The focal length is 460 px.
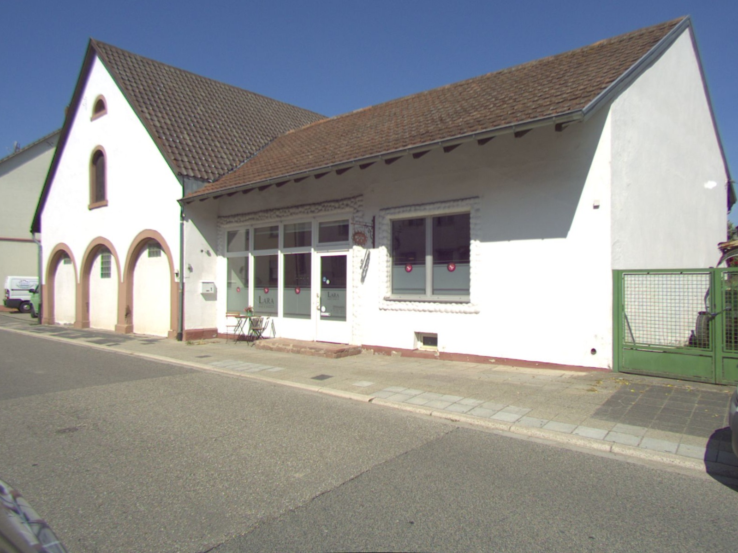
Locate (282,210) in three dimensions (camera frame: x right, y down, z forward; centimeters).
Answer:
(-223, -166, 1190)

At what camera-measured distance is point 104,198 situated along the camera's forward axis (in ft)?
53.5

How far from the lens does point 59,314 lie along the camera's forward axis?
62.6 ft

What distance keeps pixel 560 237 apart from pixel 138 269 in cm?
1308

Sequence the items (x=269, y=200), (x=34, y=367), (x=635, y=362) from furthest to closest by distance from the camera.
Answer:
(x=269, y=200) > (x=34, y=367) > (x=635, y=362)

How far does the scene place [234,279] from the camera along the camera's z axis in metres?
14.0

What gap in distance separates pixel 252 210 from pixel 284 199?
137 cm

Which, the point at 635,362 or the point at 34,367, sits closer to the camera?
the point at 635,362

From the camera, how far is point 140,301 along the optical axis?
15044 mm

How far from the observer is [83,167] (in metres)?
17.3

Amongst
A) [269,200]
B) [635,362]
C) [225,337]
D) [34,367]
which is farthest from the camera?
[225,337]

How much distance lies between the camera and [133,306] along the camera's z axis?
15.3 metres

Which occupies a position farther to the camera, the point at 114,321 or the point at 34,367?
the point at 114,321

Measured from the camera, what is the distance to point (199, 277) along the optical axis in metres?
13.3

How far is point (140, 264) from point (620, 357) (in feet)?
45.8

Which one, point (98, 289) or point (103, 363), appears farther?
point (98, 289)

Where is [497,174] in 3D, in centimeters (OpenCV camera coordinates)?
(237, -182, 838)

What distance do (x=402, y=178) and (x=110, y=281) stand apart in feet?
39.4

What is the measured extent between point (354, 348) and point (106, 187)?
37.6ft

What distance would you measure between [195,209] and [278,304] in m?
3.94

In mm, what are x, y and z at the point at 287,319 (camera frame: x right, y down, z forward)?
(-2077, 1060, 11842)

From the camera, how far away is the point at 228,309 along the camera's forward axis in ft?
44.3

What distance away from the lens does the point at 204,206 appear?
13486mm
